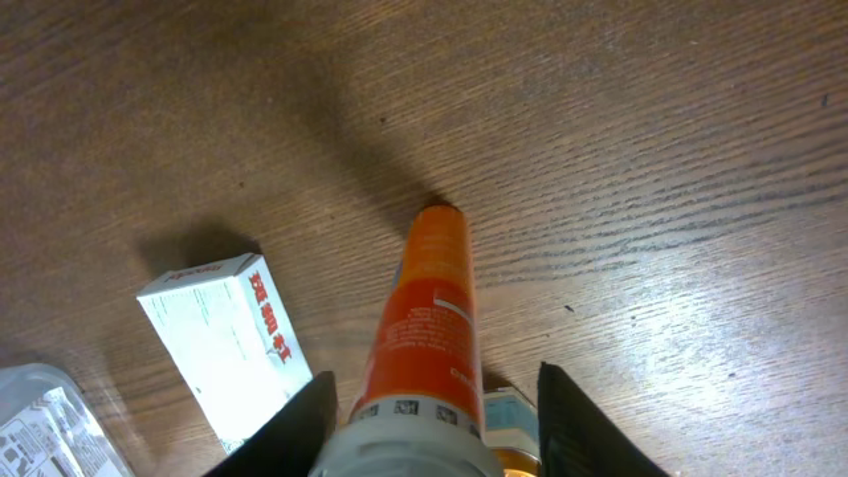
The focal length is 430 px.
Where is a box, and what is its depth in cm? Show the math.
Position in the image: (210, 304)
Edges: (180, 373), (286, 312)
Size in pixels = √((286 - 180)² + (373 - 312)²) = 122 px
Physical size ≈ 5.5 cm
Distance = focal length × physical size / size in pixels = 430 × 5.5 / 122 = 19.4 cm
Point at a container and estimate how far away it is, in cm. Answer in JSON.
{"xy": [54, 441], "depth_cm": 22.6}
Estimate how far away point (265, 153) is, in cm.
19.3
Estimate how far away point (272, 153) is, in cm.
19.3
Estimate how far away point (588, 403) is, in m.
0.08
